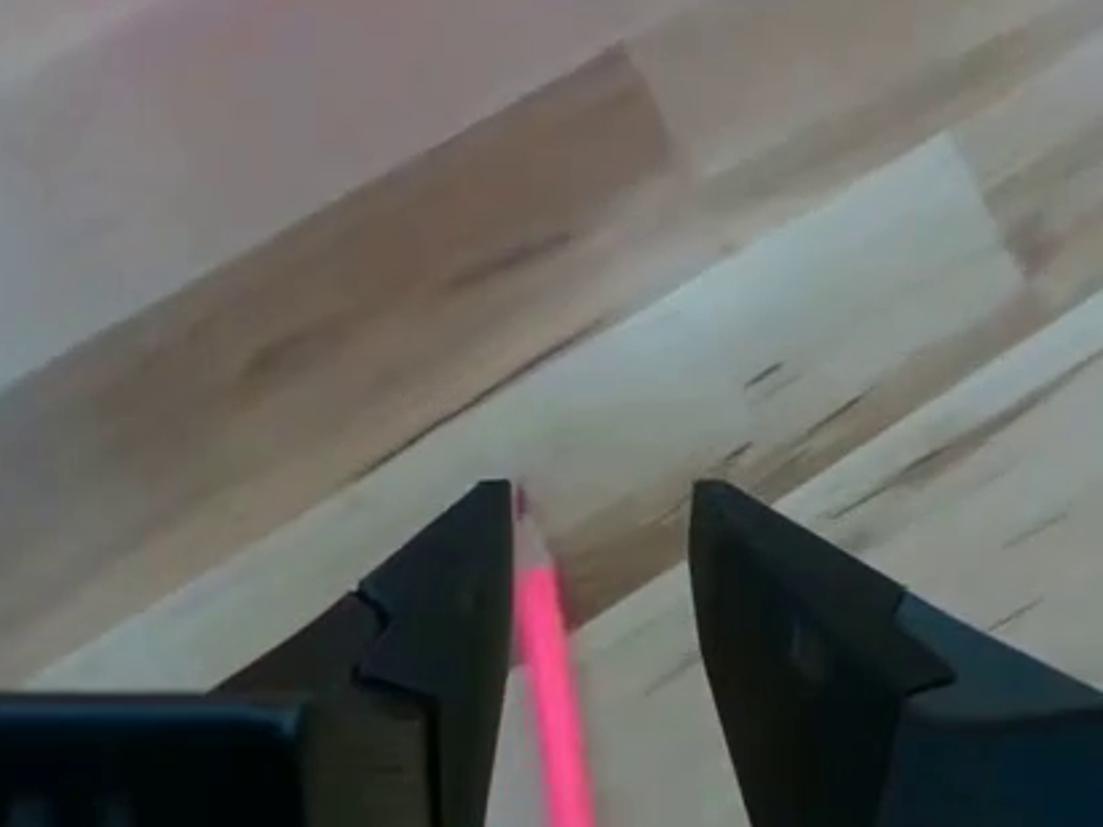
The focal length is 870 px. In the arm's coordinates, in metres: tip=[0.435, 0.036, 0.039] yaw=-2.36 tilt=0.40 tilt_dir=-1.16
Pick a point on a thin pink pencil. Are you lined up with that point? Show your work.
Thin pink pencil: pixel (539, 584)
Where the gripper would land: (552, 485)
Offset right in the picture ≈ -0.003 m
Offset up in the picture ≈ -0.018 m
Picture right, in the arm's axes = (cos(yaw), sin(yaw)) = (cos(-2.36), sin(-2.36)) = (-0.710, -0.704)
Picture up, in the arm's axes = (-sin(yaw), cos(yaw)) = (0.704, -0.710)
Move = offset right × picture right + offset up × picture up = -0.003 × (-0.710, -0.704) + (-0.018) × (0.704, -0.710) = (-0.011, 0.015) m
Target = tip + move = (0.435, 0.036) + (-0.011, 0.015) = (0.424, 0.051) m
Length of the move = √((-0.011)² + 0.015²) = 0.019 m
Lined up (within 0.02 m)? 0.019 < 0.02, so yes
